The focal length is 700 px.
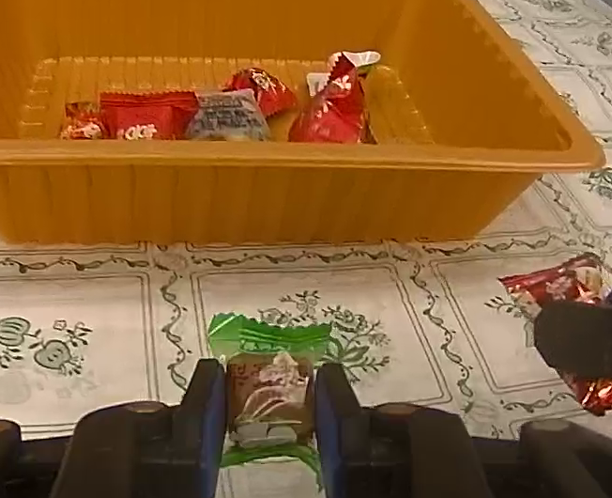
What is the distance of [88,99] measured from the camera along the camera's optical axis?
358mm

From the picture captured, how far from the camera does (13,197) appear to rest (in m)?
0.24

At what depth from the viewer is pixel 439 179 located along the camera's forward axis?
265 mm

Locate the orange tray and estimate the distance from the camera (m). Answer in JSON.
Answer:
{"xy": [244, 194], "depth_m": 0.259}

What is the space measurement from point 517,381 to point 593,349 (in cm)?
8.9

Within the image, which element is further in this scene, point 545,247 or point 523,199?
point 523,199

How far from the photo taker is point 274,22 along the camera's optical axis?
400 millimetres

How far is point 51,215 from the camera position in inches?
10.08

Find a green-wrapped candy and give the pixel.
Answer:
(267, 364)

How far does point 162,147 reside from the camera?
0.23 metres

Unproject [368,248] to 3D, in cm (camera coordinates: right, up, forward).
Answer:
(2.7, 0.0, 30.0)

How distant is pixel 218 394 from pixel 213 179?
5.28 inches

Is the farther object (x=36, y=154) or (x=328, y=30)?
(x=328, y=30)

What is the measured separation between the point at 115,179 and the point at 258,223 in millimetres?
61

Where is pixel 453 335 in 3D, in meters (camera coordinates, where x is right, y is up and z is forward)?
(0.058, -0.034, 0.268)

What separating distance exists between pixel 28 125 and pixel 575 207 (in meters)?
0.28

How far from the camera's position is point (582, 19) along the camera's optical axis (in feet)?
1.84

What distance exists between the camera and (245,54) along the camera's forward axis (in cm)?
40.7

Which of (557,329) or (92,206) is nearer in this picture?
(557,329)
